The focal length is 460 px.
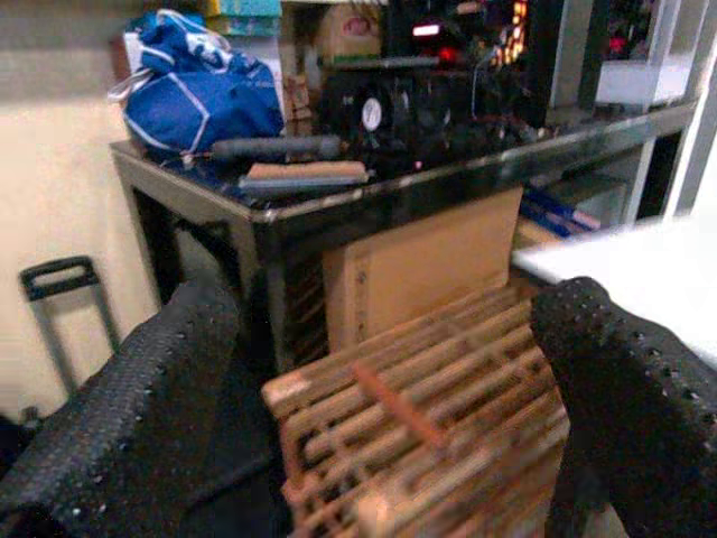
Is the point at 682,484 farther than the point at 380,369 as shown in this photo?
No

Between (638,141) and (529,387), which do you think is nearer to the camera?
(529,387)

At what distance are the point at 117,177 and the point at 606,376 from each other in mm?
1159

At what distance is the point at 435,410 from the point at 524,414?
0.102 metres

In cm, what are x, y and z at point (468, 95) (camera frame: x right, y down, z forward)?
(21.4, -32.4, 88.8)

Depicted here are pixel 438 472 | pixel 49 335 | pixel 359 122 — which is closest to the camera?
pixel 438 472

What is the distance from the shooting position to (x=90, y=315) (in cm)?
106.2

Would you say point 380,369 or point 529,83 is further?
point 529,83

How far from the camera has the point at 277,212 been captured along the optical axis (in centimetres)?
51.2

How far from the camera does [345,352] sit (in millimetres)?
622

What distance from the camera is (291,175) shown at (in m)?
0.573

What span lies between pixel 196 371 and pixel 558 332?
0.070 metres

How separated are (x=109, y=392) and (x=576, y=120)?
978 mm

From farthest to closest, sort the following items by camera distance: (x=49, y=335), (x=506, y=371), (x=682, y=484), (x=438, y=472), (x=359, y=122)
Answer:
(x=49, y=335), (x=359, y=122), (x=506, y=371), (x=438, y=472), (x=682, y=484)

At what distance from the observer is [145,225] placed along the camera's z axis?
39.84 inches

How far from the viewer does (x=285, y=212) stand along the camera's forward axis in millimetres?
517

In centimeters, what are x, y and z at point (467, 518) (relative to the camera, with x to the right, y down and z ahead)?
(12.9, 30.7, 54.1)

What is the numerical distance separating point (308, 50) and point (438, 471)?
3.477ft

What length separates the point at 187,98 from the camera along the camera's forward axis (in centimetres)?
78.5

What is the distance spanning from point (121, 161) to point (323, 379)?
66.4cm

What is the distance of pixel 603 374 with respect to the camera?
77 millimetres

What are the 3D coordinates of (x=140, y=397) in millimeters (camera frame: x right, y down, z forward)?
(-29, 18, 60)

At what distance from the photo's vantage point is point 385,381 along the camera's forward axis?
573mm
